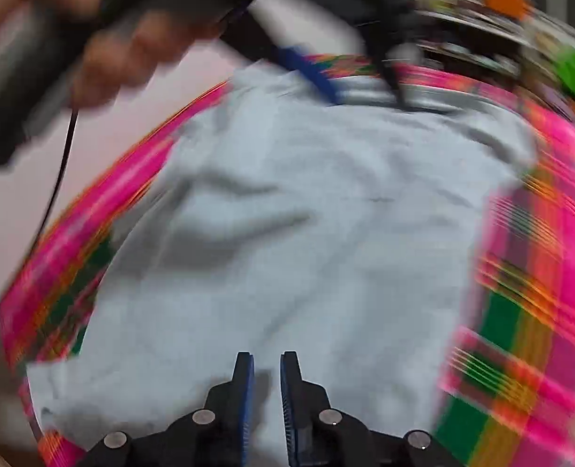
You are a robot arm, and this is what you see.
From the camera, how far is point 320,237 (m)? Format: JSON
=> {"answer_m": 0.203}
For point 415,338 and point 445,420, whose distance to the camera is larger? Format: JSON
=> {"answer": "point 415,338"}
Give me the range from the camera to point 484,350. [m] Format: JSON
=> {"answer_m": 0.131}
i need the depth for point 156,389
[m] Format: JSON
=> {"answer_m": 0.150}
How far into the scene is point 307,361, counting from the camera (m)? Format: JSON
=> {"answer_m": 0.147}
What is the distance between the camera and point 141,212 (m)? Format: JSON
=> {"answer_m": 0.273}
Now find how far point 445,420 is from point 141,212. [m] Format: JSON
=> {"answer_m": 0.309}
